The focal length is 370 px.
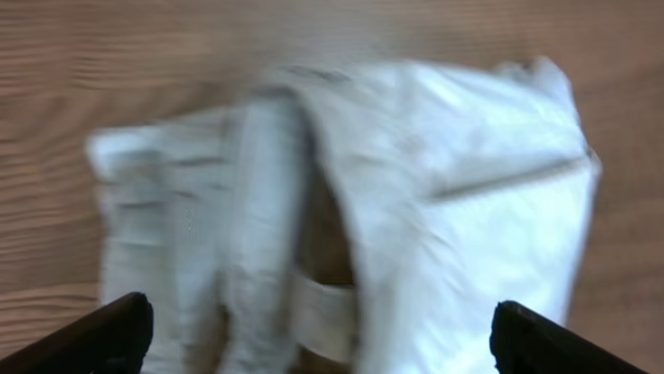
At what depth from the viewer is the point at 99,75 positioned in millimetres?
225

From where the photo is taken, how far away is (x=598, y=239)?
30.0cm

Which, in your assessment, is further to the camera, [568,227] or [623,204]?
[623,204]

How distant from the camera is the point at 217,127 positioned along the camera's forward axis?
0.244 meters

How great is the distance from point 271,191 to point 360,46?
11.8 centimetres

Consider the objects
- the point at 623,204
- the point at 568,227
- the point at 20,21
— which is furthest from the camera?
the point at 623,204

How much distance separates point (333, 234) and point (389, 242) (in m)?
0.043

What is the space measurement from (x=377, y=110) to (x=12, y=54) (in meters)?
0.234

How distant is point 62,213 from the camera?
0.759ft

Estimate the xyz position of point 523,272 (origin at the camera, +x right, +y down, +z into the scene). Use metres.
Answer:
(0.146, 0.065, 0.281)

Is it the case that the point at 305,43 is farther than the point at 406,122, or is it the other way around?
the point at 406,122

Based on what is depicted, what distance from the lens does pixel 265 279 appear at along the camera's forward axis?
26.0cm

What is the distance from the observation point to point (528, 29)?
268 millimetres

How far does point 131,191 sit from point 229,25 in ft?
0.420

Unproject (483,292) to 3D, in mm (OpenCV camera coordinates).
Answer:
(114, 79, 276)

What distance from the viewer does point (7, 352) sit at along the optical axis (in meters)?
0.236

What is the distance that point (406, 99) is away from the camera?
0.263 m

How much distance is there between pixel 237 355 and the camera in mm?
260

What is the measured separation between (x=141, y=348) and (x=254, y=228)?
170mm

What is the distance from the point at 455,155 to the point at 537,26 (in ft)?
0.371

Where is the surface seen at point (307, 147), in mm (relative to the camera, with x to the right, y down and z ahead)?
(-18, -28, 264)

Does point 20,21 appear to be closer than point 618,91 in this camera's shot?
Yes

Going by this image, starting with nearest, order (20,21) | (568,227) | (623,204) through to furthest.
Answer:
(20,21), (568,227), (623,204)
